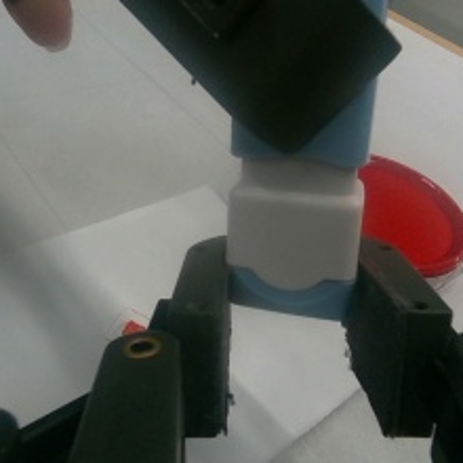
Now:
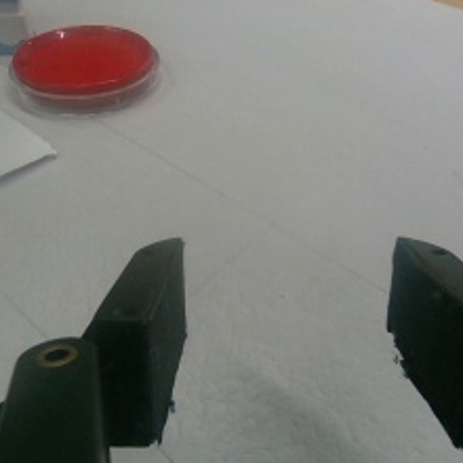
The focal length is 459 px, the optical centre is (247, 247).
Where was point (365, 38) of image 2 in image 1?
out of view
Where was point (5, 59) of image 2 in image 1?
hidden
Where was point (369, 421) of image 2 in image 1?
out of view
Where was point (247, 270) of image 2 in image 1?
out of view
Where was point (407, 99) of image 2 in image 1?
out of view
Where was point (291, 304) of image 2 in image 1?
out of view
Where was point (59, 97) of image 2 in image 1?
hidden
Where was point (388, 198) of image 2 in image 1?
out of view
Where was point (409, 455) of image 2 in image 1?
out of view
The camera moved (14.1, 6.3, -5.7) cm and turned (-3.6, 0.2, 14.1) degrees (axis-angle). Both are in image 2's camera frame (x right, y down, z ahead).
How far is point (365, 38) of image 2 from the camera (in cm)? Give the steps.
Match in image 1: out of view, so can't triangulate
Estimated depth ≈ 31.5 cm
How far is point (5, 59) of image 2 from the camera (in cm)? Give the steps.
Match in image 1: hidden, so can't triangulate
Estimated depth ≈ 27.6 cm
